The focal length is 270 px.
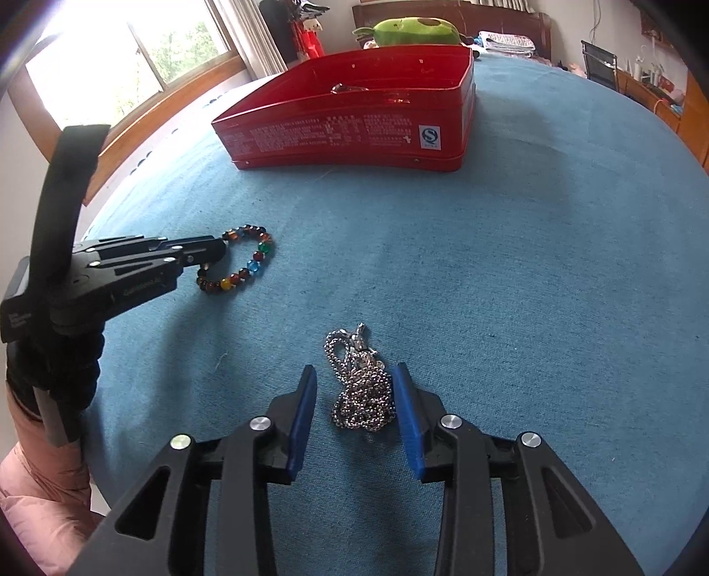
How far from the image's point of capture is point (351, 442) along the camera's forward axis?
115 millimetres

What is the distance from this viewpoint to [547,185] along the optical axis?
0.156 m

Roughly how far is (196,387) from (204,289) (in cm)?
7.3

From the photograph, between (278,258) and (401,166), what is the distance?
11.8cm

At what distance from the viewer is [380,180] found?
7.55 inches

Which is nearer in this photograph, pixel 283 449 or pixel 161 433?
pixel 283 449

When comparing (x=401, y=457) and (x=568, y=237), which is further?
(x=568, y=237)

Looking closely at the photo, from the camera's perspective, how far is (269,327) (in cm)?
15.5

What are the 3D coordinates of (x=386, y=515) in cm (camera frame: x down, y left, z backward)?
(9.5, -1.4, -9.4)

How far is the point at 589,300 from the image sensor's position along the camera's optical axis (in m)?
0.112

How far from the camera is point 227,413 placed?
13.4cm

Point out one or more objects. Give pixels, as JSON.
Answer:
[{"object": "silver chain", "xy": [361, 390]}]

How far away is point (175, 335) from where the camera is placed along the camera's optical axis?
17.1 cm

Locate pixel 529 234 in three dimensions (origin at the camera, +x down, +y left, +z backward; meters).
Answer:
(-0.042, -0.109, -0.141)

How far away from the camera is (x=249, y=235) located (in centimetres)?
19.7

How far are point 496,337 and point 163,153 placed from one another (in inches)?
28.34

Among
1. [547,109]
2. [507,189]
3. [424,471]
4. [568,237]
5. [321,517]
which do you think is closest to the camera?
[424,471]

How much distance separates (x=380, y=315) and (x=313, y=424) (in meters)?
0.065
